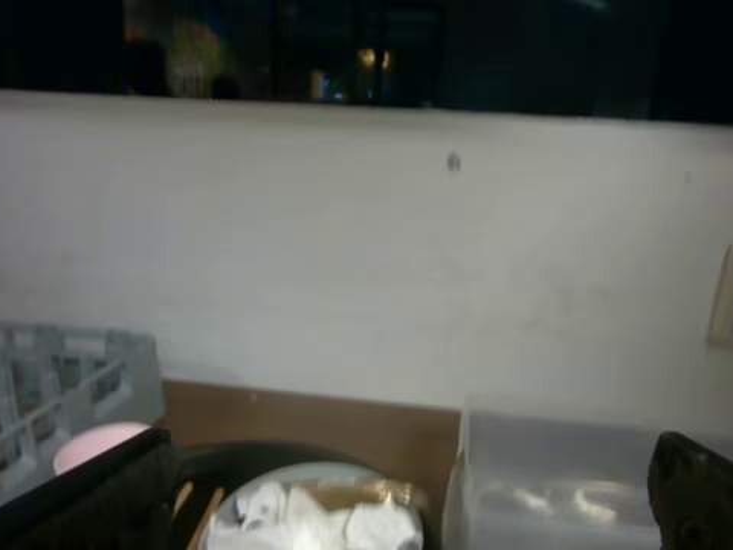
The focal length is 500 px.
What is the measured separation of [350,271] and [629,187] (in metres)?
0.36

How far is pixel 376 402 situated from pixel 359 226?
24.7 cm

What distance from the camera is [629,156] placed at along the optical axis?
21.89 inches

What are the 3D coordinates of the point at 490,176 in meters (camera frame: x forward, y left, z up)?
(0.595, -0.153, 0.120)

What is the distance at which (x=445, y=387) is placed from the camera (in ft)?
2.22

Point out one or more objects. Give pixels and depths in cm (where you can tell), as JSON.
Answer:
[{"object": "white wall", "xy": [384, 262], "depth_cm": 64.7}, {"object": "clear tub", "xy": [568, 474]}]

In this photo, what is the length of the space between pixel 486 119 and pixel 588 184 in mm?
145

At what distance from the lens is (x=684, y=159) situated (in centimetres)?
54.4

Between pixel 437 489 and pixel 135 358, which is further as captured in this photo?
pixel 135 358

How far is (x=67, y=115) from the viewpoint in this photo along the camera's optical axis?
678 millimetres

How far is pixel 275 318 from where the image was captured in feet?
2.28

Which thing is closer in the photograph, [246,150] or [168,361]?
[246,150]

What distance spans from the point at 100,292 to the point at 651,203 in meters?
0.74

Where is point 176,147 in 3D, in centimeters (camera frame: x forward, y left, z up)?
(66.1, 24.3, 16.4)

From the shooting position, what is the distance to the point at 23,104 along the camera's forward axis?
0.69 metres

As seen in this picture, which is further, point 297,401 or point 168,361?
point 168,361

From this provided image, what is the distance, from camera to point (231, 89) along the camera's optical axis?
0.63m

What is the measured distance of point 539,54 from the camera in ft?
1.80
